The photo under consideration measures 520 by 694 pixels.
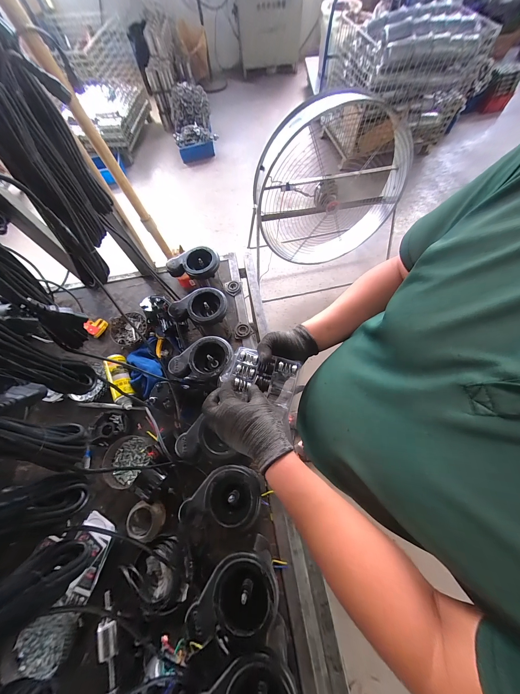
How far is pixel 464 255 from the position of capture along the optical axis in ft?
0.74

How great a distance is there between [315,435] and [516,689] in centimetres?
27.0

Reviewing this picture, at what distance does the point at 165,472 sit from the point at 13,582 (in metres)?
0.35

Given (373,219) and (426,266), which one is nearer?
(426,266)

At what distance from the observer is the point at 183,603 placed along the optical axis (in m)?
0.50

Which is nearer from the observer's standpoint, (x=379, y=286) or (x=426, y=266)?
(x=426, y=266)

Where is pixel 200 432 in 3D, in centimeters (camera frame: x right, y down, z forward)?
(-13.6, 19.4, 51.9)

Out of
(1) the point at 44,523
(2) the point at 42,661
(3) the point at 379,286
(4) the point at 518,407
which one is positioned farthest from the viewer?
(2) the point at 42,661

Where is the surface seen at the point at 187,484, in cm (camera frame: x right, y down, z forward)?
(-20.4, 38.8, 64.4)

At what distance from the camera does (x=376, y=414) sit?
0.29 meters

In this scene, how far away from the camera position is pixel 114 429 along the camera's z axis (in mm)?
710

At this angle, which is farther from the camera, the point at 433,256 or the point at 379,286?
the point at 379,286

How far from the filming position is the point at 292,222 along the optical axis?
4.775ft

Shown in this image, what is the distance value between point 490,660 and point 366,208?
169.9 cm

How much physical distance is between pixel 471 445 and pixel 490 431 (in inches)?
0.81

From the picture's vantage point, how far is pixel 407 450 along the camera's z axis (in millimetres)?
250

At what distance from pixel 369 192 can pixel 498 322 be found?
153.6 cm

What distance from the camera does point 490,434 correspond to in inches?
7.18

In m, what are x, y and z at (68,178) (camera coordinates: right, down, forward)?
(-0.404, -0.355, 0.481)

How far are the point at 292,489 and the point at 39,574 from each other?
0.34m

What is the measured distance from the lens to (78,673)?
504 millimetres

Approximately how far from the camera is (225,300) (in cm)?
67.5

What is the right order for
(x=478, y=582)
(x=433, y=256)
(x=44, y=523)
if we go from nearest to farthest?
(x=478, y=582) → (x=433, y=256) → (x=44, y=523)
